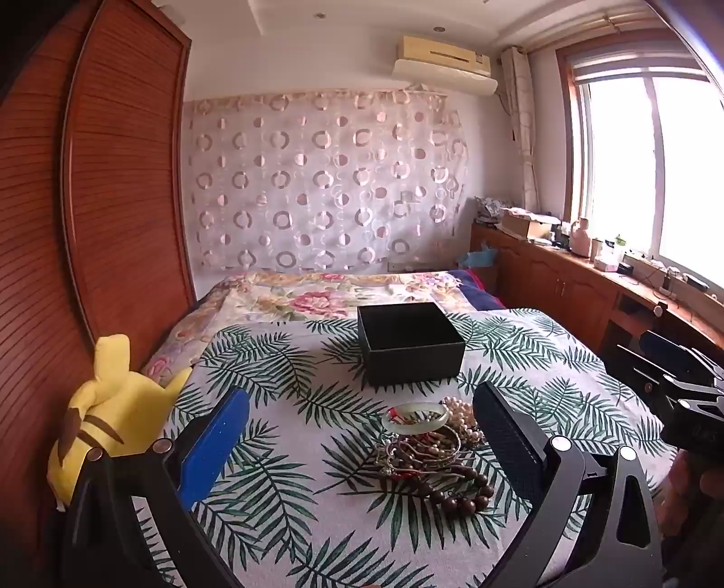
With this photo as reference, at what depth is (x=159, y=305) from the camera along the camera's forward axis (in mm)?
940

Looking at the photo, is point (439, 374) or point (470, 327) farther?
point (470, 327)

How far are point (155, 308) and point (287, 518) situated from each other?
1071 millimetres

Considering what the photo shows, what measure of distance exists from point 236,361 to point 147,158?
1004mm

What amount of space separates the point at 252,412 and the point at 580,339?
1581 mm

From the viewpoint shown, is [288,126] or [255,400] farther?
[288,126]

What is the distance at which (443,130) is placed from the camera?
187.5 cm

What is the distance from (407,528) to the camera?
6.98 inches

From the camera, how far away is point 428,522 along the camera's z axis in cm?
18.1

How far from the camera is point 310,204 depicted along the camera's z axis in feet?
6.66

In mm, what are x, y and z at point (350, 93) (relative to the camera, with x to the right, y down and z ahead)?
(-81, -1664, 1688)

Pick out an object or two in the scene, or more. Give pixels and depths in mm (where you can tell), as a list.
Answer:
- black box (409, 342)
- bed (280, 488): 212 mm

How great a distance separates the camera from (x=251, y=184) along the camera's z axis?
6.186 ft

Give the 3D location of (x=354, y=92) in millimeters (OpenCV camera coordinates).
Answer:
(-53, -1679, 1686)

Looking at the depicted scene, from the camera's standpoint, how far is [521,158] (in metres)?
1.74

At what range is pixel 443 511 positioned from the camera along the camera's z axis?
190 mm

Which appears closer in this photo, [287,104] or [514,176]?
[287,104]

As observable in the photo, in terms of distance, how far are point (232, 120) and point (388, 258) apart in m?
1.75
